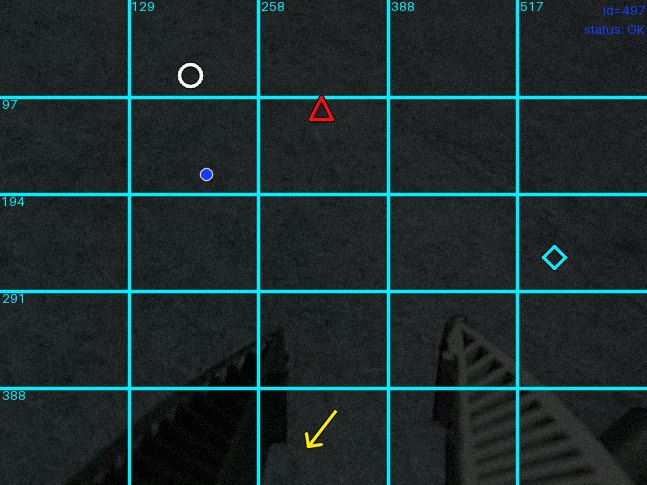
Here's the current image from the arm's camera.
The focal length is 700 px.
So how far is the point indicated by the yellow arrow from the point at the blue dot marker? 10 cm
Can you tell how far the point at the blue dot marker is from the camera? 24 cm
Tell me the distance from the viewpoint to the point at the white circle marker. 26 cm
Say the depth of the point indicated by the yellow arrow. 19 cm
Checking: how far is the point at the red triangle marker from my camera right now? 25 cm
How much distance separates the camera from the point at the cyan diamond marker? 22 cm
